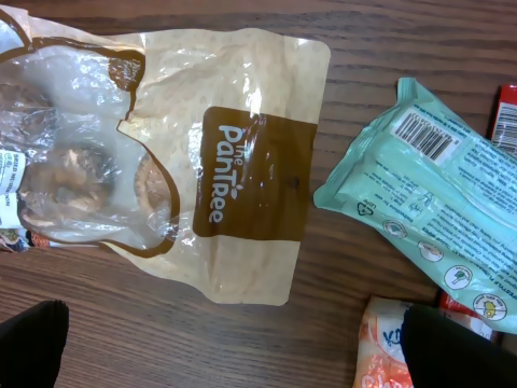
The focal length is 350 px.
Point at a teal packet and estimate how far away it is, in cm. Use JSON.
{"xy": [474, 215], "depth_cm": 16.6}
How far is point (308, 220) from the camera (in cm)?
20.7
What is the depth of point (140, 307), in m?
0.232
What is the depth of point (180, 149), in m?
0.184
